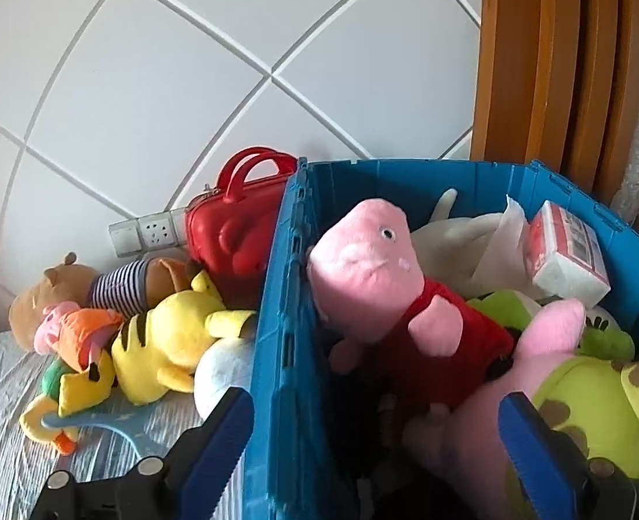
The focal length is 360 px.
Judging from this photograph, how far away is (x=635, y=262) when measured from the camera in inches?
11.17

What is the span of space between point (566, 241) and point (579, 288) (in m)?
0.052

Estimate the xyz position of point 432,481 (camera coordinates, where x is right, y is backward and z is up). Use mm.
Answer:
(101, -275, -207)

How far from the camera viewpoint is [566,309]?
22.9cm

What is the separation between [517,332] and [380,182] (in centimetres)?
33.3

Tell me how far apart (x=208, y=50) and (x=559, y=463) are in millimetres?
760

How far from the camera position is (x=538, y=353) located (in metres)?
0.230

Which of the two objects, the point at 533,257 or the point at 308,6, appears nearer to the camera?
the point at 533,257

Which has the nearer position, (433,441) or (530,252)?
(433,441)

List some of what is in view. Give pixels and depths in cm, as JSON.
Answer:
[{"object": "white tiled wall", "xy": [199, 50], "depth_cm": 58.8}, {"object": "white ball", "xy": [225, 369], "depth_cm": 42.7}, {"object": "striped shirt", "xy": [122, 288], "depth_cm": 60.0}, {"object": "white plush", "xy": [454, 248], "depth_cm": 39.7}, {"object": "small pink-and-orange plush", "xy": [78, 334], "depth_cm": 46.4}, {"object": "blue plastic folding crate", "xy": [287, 369], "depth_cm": 17.9}]

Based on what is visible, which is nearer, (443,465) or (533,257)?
(443,465)

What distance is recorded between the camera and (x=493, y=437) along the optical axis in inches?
7.55

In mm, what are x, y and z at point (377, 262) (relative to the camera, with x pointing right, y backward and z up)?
(40, -246, -1)

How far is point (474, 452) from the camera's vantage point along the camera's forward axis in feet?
0.658

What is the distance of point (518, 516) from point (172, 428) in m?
0.487

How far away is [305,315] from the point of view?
0.236 meters

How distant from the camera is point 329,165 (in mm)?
529

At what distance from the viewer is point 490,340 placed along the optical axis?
25.4 centimetres
